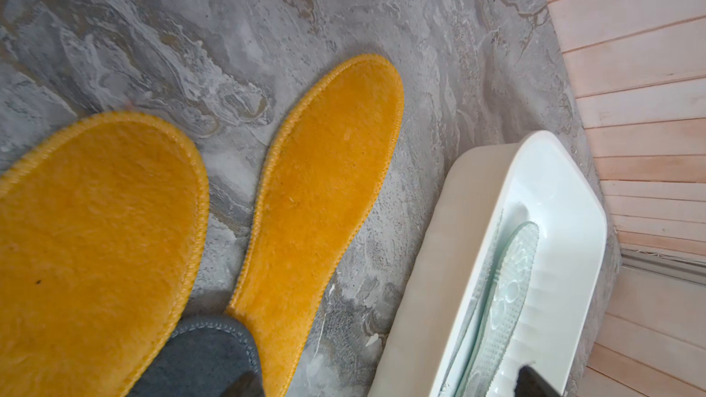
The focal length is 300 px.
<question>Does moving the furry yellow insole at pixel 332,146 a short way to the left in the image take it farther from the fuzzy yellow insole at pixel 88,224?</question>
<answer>no</answer>
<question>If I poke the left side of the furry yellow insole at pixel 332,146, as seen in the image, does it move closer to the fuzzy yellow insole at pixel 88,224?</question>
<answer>no</answer>
